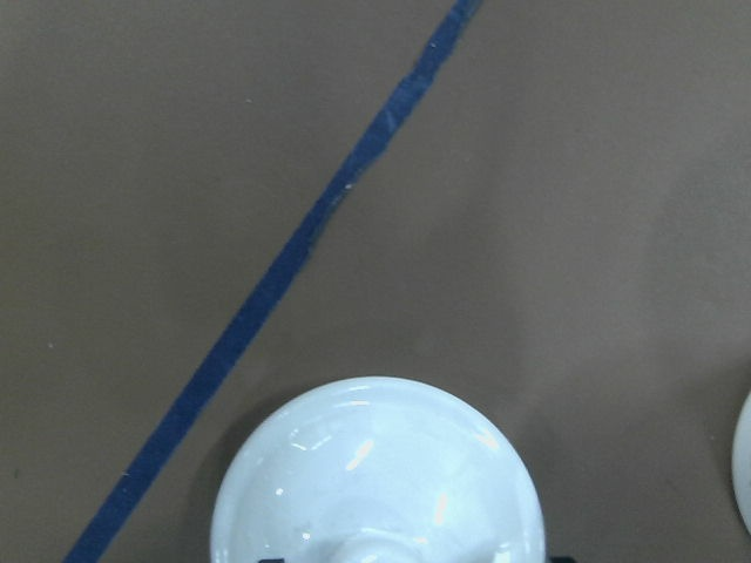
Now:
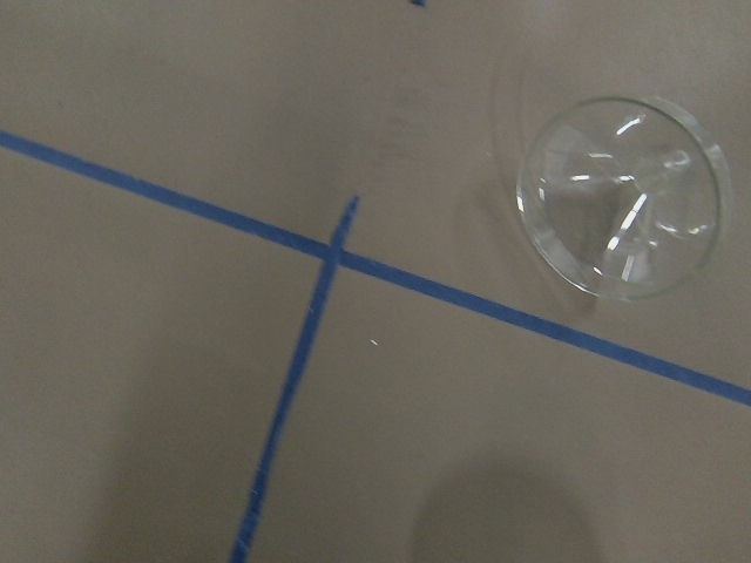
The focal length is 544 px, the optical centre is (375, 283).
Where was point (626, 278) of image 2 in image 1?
out of view
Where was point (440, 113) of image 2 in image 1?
out of view
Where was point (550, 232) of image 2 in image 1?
out of view
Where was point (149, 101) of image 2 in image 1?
out of view
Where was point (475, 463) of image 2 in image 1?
out of view
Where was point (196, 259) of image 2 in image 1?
out of view
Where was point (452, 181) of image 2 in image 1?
out of view
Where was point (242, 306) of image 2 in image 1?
out of view
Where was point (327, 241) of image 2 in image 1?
out of view
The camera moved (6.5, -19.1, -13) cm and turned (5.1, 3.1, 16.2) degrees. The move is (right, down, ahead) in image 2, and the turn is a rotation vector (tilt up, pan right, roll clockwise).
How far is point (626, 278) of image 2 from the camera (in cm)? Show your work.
Same point in image 1: out of view, so can't triangulate
Depth ~ 34.8 cm
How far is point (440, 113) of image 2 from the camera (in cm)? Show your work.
Same point in image 1: out of view, so can't triangulate
Depth ~ 35.5 cm
